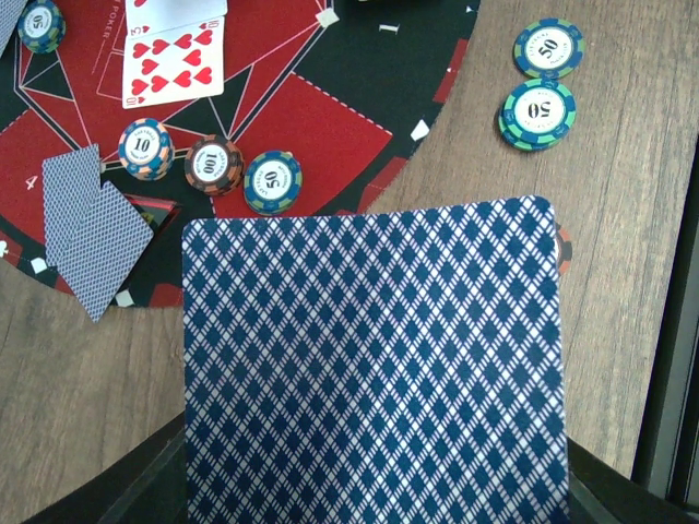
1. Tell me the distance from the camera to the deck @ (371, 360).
6.6 cm.
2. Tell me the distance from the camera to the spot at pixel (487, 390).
6.1 cm.
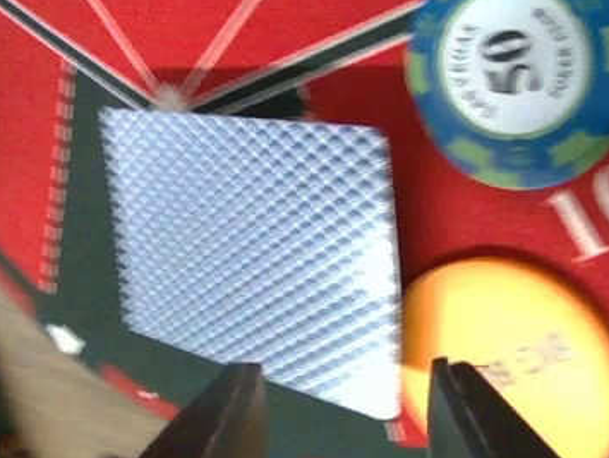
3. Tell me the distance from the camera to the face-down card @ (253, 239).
15.2 cm.
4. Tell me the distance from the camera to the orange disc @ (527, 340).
13.0 cm.
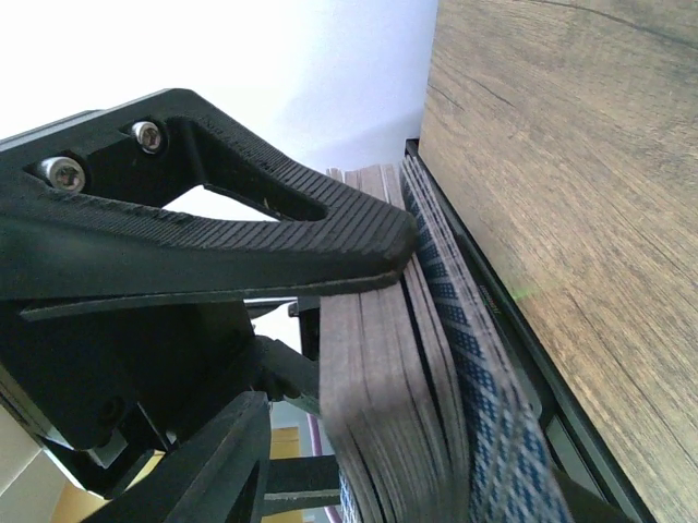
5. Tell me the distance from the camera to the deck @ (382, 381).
5.5 cm.
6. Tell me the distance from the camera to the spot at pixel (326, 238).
7.1 cm.
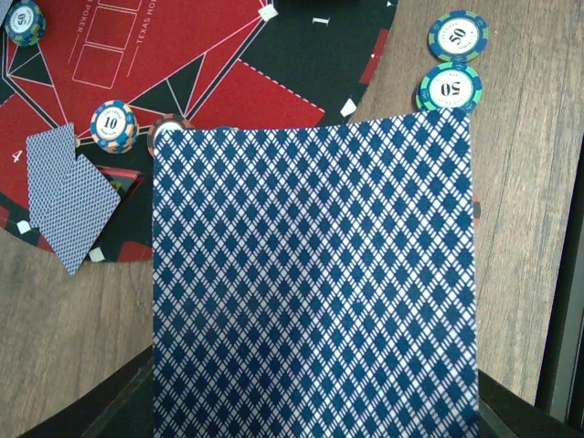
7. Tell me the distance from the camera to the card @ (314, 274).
6.5 cm.
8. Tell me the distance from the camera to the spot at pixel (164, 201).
6.9 cm.
